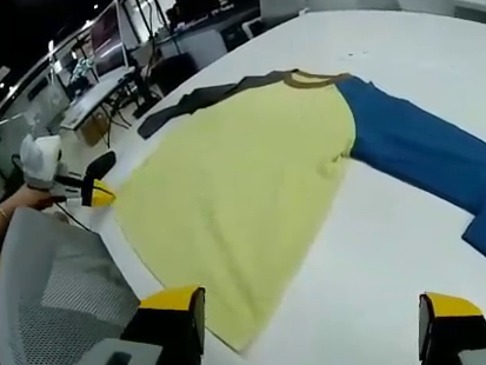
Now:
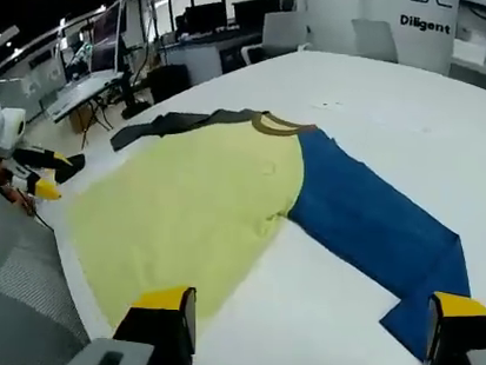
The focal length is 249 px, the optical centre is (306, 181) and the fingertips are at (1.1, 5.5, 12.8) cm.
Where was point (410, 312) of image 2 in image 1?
out of view
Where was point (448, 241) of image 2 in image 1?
out of view
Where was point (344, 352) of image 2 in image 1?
[436, 272]
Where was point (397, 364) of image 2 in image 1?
[484, 275]
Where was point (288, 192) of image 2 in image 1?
[345, 134]
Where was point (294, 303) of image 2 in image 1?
[379, 233]
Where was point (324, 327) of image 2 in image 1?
[413, 252]
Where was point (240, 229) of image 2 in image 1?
[304, 176]
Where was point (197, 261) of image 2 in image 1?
[267, 216]
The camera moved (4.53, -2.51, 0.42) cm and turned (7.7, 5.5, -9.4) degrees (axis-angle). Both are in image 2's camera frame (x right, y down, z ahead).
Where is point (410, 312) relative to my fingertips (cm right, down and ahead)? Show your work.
In image 1: out of view, so can't triangulate
Estimated depth ≈ 18.7 cm
Right of the camera ≈ 9.3 cm
Down from the camera ≈ 11.8 cm
Offset = (right, down, depth) - fingertips = (9.3, 11.8, 18.7) - (1.1, 5.5, 12.8) = (8.2, 6.3, 5.9) cm
Is that point where the fingertips would close? no
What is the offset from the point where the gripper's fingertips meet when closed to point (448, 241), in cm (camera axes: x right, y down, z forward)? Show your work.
In image 1: out of view, so can't triangulate
Estimated depth ≈ 24.7 cm
Right of the camera ≈ 16.4 cm
Down from the camera ≈ 7.0 cm
Offset = (right, down, depth) - fingertips = (16.4, 7.0, 24.7) - (1.1, 5.5, 12.8) = (15.3, 1.5, 11.9) cm
Is that point where the fingertips would close? no
